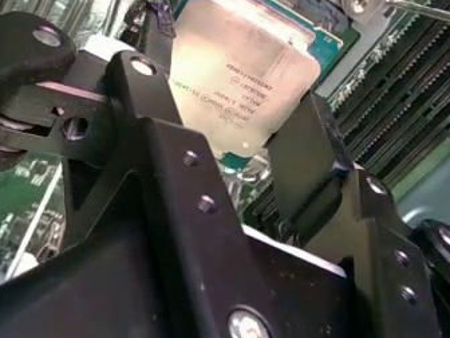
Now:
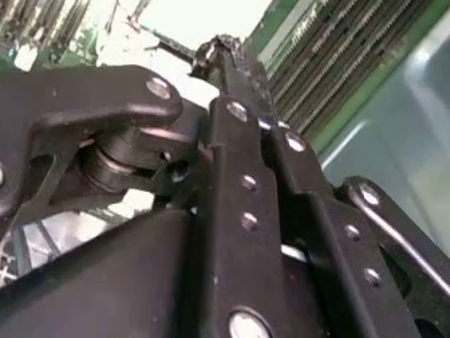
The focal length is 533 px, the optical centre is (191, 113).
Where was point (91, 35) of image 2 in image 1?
hidden
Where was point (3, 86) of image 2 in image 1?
on the gripper
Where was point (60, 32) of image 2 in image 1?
hidden
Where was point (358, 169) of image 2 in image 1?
hidden
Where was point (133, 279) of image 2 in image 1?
on the gripper
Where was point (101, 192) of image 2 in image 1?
on the gripper
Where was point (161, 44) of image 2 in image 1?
hidden
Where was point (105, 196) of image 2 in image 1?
on the gripper
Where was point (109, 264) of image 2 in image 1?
on the gripper
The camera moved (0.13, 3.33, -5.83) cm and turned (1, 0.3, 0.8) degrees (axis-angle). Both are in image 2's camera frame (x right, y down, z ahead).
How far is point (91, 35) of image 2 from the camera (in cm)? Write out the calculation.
In image 1: hidden, so can't triangulate
Depth by eye ≈ 24.1 cm
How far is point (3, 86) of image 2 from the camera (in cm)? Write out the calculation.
In image 1: it moves with the camera, so can't triangulate
Depth by eye ≈ 9.1 cm
